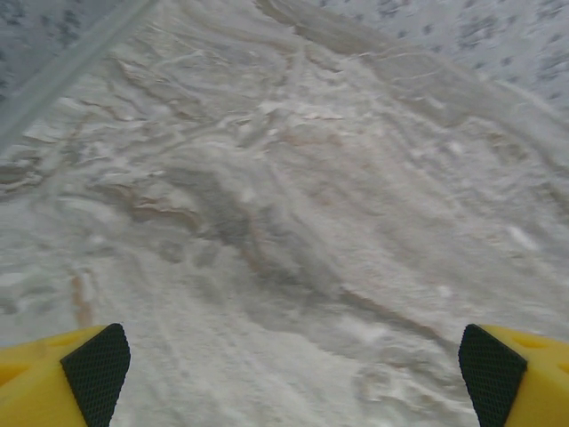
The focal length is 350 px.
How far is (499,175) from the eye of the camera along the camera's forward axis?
369 mm

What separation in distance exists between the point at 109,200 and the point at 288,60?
0.247 m

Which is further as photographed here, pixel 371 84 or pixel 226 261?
pixel 371 84

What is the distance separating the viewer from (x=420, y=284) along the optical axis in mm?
282

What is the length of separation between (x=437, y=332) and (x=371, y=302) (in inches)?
2.19

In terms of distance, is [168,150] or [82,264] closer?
[82,264]

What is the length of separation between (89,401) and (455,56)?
1.784 feet

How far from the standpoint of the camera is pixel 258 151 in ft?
1.029

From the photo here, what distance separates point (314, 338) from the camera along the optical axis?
0.792 feet

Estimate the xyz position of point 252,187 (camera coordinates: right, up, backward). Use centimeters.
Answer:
(-3.1, 2.2, -29.3)

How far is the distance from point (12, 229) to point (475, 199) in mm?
389

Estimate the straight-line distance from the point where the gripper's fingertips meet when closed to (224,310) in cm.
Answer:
15.5

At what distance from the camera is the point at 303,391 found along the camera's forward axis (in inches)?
8.78

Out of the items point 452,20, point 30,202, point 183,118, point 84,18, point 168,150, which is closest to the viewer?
point 30,202

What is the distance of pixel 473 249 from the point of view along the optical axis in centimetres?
31.1

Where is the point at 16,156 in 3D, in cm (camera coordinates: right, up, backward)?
(-20.7, 4.4, -26.2)

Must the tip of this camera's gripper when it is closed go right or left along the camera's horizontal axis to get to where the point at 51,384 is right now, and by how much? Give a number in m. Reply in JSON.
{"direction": "left", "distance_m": 0.046}

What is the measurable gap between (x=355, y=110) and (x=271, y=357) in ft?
0.858

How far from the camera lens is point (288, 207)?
291 millimetres

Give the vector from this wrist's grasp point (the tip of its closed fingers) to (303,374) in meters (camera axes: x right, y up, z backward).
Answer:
(0.008, -0.071, -0.135)

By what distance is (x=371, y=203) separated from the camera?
12.30 inches

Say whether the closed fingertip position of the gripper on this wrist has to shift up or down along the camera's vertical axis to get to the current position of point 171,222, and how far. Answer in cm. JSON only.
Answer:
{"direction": "up", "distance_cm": 2.8}

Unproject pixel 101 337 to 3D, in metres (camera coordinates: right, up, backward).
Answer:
(-0.044, -0.029, -0.081)

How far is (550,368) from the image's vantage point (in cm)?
6.5

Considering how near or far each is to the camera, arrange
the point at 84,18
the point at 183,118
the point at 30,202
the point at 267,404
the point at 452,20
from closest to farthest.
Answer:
the point at 267,404 < the point at 30,202 < the point at 183,118 < the point at 84,18 < the point at 452,20

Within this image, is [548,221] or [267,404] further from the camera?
[548,221]

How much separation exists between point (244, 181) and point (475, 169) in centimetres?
24.5
